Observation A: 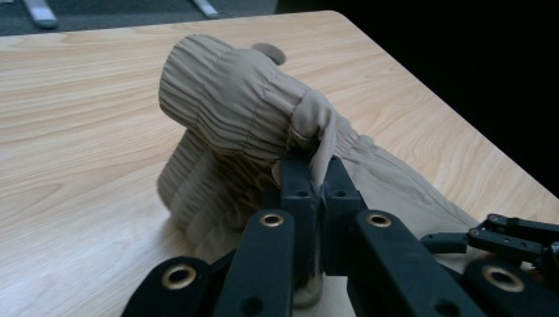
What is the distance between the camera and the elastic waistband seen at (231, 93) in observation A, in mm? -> 106 mm
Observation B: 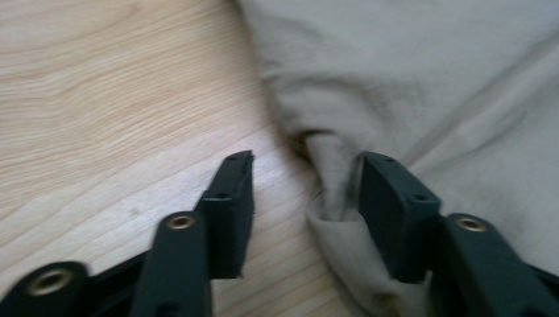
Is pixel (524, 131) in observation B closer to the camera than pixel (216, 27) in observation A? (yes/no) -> yes
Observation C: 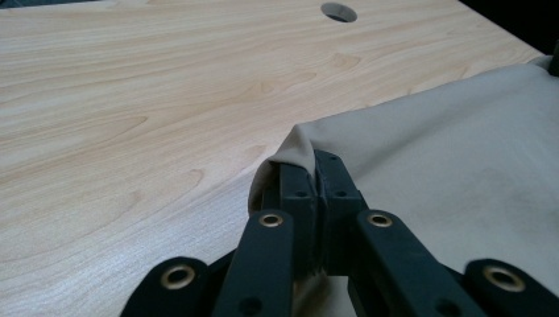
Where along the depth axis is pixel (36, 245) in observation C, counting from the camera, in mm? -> 154 mm
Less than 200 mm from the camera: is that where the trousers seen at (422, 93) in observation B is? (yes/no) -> yes
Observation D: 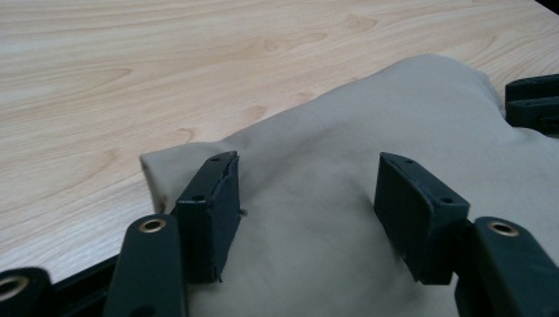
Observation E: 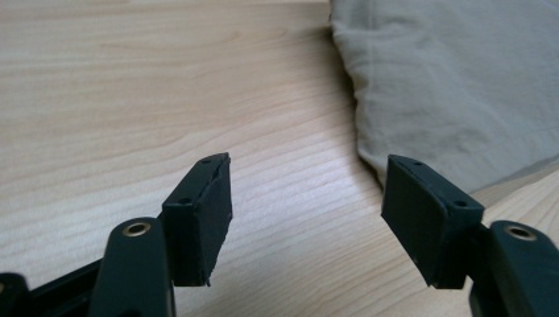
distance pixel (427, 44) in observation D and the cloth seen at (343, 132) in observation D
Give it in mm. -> 178 mm
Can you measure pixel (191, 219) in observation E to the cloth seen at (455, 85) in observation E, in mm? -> 176 mm
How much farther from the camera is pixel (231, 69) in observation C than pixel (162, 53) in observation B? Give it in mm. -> 126 mm
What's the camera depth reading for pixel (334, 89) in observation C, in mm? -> 279 mm
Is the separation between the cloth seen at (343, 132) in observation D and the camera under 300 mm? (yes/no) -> yes
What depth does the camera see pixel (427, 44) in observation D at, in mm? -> 277 mm
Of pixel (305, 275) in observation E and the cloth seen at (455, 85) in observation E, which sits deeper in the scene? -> the cloth seen at (455, 85) in observation E
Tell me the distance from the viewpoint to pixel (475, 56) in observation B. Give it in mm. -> 141 mm
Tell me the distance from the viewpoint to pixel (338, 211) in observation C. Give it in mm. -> 81 mm
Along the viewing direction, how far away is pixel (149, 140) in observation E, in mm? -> 157 mm
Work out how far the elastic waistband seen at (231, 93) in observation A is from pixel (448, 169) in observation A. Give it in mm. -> 365 mm
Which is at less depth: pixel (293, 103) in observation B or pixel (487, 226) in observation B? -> pixel (487, 226) in observation B
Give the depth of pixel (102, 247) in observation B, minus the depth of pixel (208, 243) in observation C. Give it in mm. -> -70 mm
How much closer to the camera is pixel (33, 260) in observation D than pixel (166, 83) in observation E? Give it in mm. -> 66 mm
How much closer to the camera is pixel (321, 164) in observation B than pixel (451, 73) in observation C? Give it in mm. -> 237 mm
